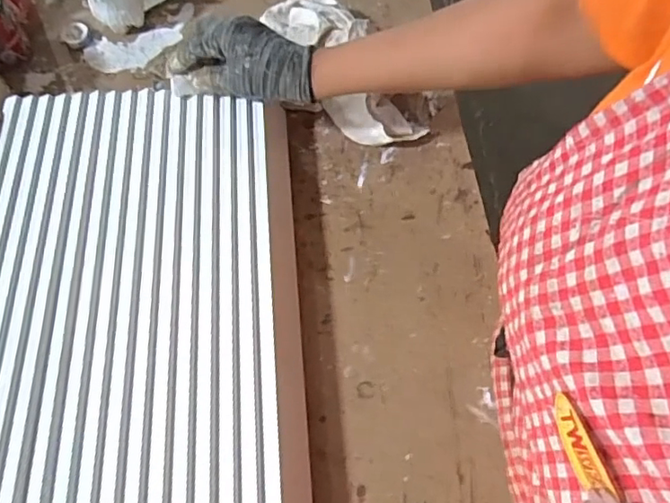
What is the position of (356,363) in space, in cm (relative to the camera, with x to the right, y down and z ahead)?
(1.9, 10.0, 50.7)

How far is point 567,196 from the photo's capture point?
223mm

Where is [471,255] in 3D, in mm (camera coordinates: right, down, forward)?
(137, 4, 559)

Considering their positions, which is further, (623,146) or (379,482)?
(379,482)

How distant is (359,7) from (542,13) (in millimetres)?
390

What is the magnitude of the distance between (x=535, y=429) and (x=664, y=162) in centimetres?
11.8

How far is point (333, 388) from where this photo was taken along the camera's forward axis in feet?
1.638

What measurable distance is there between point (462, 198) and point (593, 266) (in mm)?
400

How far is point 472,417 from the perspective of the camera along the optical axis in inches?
19.33

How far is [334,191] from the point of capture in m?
0.591

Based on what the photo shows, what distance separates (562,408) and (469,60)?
303 millimetres

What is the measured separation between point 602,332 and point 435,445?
1.028ft

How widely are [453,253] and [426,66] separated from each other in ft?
0.642

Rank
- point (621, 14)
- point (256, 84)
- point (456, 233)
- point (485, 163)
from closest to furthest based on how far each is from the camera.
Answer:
point (621, 14)
point (256, 84)
point (456, 233)
point (485, 163)

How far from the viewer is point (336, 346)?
51.3 cm

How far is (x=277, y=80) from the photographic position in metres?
0.511

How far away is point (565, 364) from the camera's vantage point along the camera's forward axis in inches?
8.08

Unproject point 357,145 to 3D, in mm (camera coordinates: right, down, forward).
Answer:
(25, -119, 615)

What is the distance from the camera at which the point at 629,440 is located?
7.08 inches

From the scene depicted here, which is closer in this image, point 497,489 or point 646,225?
point 646,225

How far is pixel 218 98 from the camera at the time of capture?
1.904ft

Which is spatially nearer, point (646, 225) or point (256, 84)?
point (646, 225)

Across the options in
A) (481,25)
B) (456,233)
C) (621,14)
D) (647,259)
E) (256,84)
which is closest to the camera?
(647,259)
